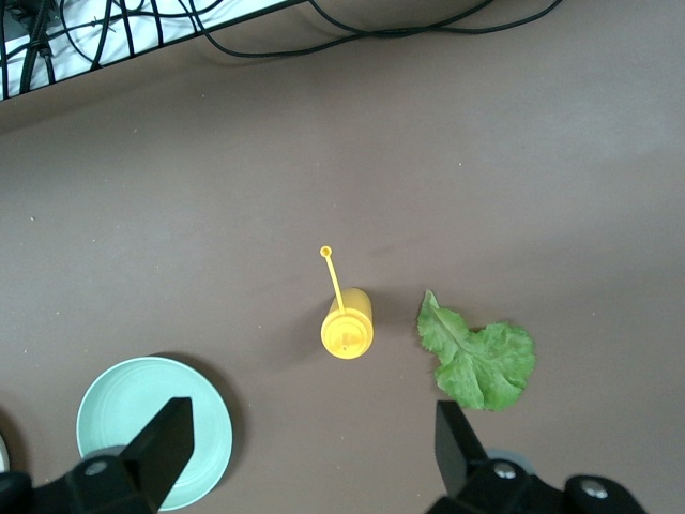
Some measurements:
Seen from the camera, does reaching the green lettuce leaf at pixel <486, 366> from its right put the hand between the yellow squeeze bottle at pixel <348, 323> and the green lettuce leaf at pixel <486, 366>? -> no
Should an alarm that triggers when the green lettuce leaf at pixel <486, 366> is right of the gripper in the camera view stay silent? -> no
